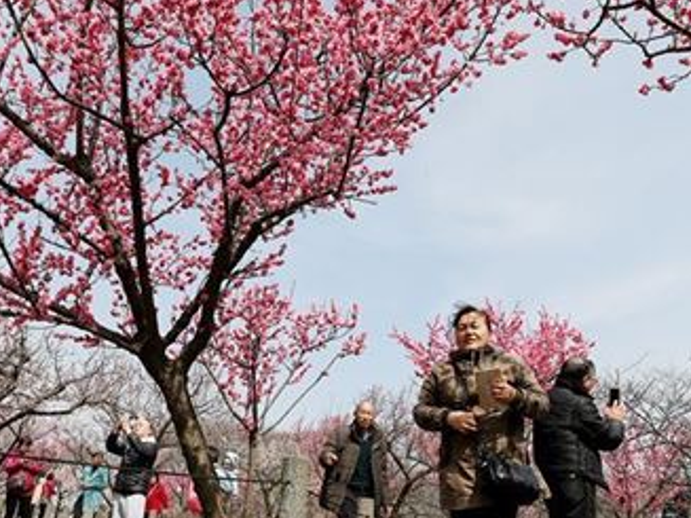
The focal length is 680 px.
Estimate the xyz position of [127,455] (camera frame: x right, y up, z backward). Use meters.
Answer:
(-2.91, -2.62, -8.69)

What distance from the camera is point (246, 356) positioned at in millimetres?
14432

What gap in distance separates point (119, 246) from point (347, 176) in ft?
6.96

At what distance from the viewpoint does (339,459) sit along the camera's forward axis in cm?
687

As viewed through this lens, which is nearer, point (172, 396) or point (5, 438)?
point (172, 396)

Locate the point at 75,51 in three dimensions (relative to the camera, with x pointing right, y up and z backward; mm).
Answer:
(-2327, 1761, -5860)

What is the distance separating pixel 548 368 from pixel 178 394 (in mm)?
14968

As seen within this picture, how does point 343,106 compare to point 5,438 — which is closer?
point 343,106

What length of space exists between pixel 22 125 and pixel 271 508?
498 inches

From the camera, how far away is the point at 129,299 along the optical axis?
17.1 feet

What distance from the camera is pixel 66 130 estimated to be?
670 cm

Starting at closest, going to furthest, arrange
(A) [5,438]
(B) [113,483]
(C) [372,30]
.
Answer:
(C) [372,30], (B) [113,483], (A) [5,438]

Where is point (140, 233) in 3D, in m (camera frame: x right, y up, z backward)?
(-1.51, 0.18, -4.94)

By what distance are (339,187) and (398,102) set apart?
40.2 inches

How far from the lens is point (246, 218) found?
5.90 metres

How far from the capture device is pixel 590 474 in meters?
5.03

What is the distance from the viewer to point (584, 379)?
541cm

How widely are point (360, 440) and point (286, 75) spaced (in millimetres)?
3624

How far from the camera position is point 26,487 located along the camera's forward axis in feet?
49.1

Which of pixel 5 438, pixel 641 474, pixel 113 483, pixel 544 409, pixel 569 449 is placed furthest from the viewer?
pixel 5 438

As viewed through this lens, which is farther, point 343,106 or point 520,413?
point 343,106

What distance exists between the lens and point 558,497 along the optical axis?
196 inches

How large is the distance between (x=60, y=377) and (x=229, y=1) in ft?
48.5
